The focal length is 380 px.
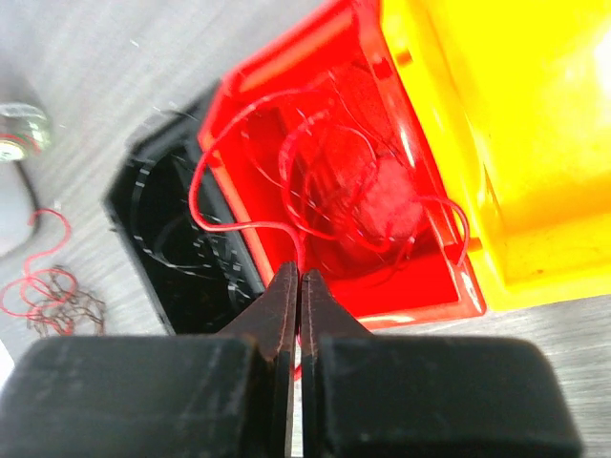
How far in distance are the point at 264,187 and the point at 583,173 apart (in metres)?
0.184

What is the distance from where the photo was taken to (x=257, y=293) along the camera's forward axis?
0.239 meters

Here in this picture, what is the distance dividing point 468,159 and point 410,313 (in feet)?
0.270

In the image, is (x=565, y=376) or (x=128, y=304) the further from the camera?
(x=128, y=304)

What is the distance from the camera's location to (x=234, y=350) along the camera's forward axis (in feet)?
0.115

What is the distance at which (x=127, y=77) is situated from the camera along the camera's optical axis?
0.343 metres

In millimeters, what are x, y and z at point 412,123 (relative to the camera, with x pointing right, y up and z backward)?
(47, 46, -165)

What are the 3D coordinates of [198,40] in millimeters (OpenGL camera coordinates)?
(-87, 150, -295)

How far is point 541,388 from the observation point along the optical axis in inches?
1.25

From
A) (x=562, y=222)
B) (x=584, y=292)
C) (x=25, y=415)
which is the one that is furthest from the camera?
(x=562, y=222)

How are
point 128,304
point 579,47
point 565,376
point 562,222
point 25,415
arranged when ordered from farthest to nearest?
1. point 128,304
2. point 565,376
3. point 562,222
4. point 579,47
5. point 25,415

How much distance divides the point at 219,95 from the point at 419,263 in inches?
6.61

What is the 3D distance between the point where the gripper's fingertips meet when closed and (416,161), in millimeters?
74

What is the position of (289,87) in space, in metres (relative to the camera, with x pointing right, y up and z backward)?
(-0.011, 0.091, -0.239)

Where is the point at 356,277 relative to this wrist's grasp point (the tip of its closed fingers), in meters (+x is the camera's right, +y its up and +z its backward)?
(0.038, -0.017, -0.120)

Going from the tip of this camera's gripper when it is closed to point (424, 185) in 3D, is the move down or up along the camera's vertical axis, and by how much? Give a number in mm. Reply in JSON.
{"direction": "up", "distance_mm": 38}

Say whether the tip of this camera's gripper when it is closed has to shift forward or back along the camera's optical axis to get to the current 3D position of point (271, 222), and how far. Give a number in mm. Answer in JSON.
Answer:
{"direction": "forward", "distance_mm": 87}

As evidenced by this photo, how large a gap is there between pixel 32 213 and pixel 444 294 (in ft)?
1.697

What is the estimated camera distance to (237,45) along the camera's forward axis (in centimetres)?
28.0

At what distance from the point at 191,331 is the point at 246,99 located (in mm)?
188

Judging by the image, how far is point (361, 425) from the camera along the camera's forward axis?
0.098 feet

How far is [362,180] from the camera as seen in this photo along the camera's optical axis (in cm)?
26.2

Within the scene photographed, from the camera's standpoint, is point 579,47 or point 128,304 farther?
point 128,304

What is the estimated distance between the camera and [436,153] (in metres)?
0.165

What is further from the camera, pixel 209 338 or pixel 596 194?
pixel 596 194

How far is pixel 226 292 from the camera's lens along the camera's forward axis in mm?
329

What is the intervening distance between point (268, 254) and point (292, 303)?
5.15 inches
